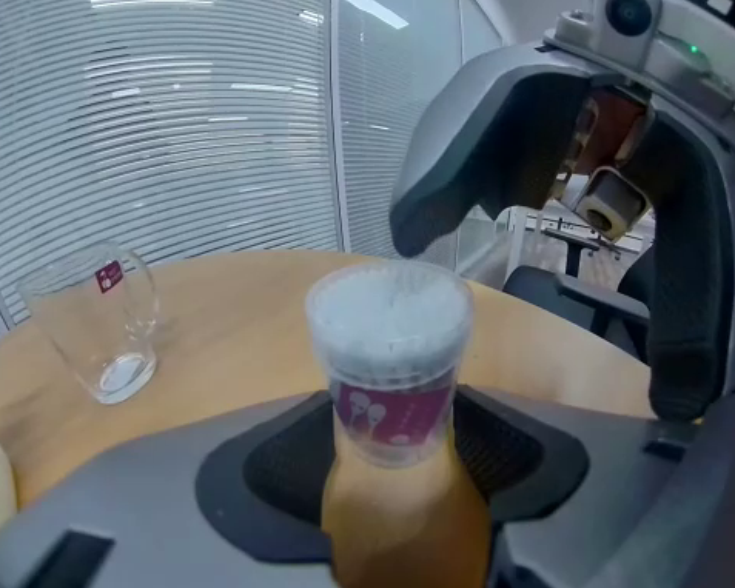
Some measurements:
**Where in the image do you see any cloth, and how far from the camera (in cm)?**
no cloth in this image

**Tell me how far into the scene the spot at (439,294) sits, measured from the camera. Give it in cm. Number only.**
8.0

